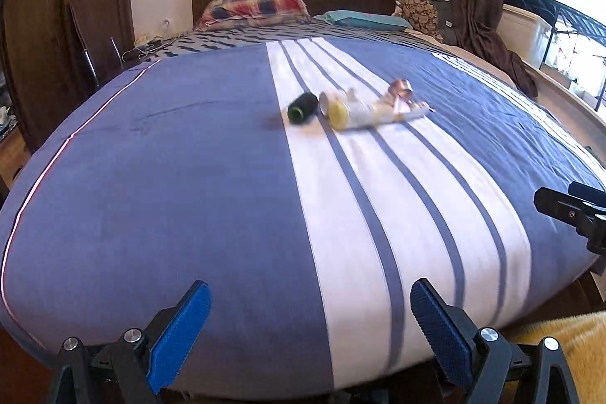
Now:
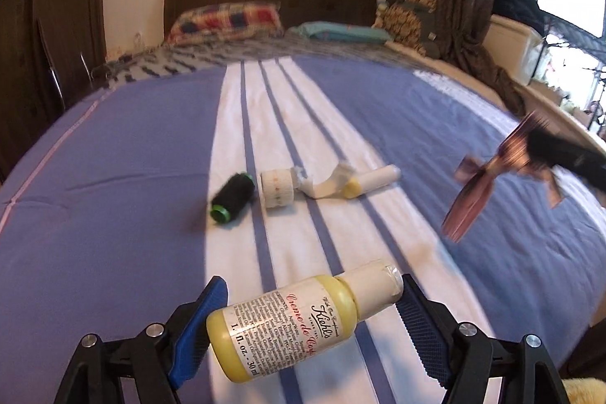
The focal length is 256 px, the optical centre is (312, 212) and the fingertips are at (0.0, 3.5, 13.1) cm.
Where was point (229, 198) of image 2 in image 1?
[303, 105]
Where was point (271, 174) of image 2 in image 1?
[333, 95]
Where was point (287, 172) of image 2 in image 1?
[344, 95]
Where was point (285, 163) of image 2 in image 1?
[339, 92]
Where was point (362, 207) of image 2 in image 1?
[404, 127]
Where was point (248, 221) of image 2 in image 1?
[317, 124]
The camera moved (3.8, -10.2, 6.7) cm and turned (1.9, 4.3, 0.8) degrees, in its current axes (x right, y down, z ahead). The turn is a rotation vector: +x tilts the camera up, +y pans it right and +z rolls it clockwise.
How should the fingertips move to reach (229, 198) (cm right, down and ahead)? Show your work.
Match in image 1: (303, 105)
Lens distortion: too large to triangulate
Depth by eye ≈ 20.9 cm
Right of the camera ≈ -7.1 cm
Down from the camera ≈ -1.2 cm
From the fingertips = (right, down, depth) - fingertips = (-7.1, -1.2, 20.9) - (0.0, 3.5, 13.1) = (-7.1, -4.7, 7.8) cm
If I closed now, would that point be between the fingertips? no
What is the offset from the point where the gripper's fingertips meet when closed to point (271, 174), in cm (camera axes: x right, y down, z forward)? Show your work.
Match in image 1: (333, 95)
Lens distortion: too large to triangulate
Depth by eye ≈ 21.6 cm
Right of the camera ≈ -3.6 cm
Down from the camera ≈ -3.3 cm
From the fingertips = (right, down, depth) - fingertips = (-3.6, -3.3, 21.6) - (0.0, 3.5, 13.1) = (-3.6, -6.8, 8.5) cm
If I closed now, would that point be between the fingertips? no
